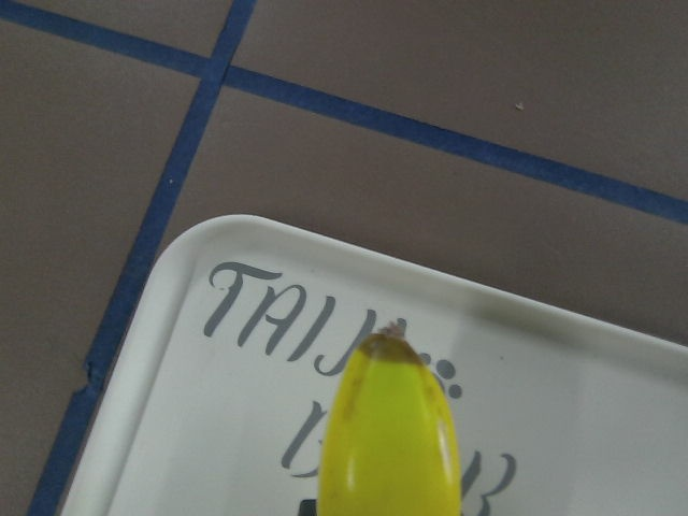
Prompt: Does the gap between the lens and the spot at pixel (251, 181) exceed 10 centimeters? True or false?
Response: True.

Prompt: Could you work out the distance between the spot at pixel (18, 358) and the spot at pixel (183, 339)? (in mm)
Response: 65

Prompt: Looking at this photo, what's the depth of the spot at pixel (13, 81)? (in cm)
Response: 21.5

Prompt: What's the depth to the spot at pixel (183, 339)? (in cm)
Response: 19.1

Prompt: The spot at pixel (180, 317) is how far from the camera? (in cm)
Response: 19.2

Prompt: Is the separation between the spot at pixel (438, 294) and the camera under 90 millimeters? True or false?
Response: False.

